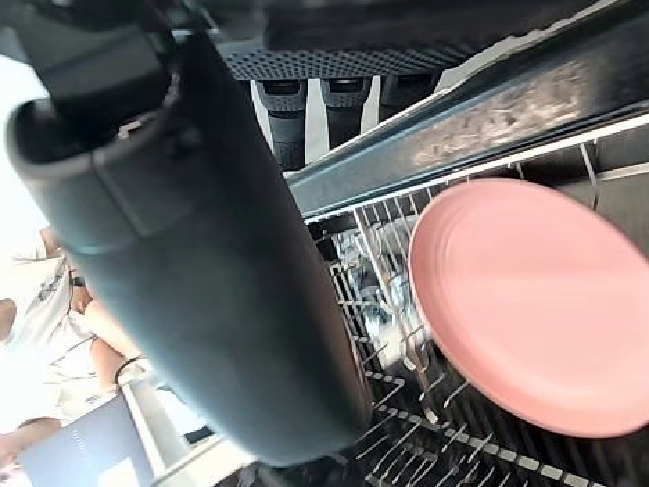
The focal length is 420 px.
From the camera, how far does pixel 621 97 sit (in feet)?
0.467

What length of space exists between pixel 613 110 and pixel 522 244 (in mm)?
168

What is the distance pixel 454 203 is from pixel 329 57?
0.833 ft

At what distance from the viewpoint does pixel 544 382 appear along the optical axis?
0.340m

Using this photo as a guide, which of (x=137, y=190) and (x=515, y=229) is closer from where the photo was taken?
(x=137, y=190)

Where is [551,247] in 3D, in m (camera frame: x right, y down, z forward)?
(0.155, 0.003, 0.284)

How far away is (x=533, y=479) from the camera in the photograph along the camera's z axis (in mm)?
395

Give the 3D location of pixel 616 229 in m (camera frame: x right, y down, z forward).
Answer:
(0.167, -0.008, 0.237)

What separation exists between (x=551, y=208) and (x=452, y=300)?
14.3cm

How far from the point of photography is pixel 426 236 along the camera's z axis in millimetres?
358

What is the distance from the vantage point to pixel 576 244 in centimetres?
26.6

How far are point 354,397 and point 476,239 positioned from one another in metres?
0.276

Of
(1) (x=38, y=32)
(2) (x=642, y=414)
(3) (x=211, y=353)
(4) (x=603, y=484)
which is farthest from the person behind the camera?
(4) (x=603, y=484)

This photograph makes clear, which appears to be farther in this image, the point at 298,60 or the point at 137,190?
the point at 298,60

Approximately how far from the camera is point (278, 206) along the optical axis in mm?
62

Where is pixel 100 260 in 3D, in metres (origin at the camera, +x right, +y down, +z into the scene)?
(-0.030, 0.002, 0.056)

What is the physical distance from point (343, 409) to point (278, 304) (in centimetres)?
3.1

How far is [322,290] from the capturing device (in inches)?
2.91

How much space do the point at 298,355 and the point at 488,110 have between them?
14.6cm

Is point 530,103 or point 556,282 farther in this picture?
point 556,282

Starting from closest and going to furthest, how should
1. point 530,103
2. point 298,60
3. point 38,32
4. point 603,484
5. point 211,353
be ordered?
1. point 38,32
2. point 211,353
3. point 298,60
4. point 530,103
5. point 603,484

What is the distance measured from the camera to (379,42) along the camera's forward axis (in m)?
0.056

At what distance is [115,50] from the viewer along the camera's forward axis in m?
0.046
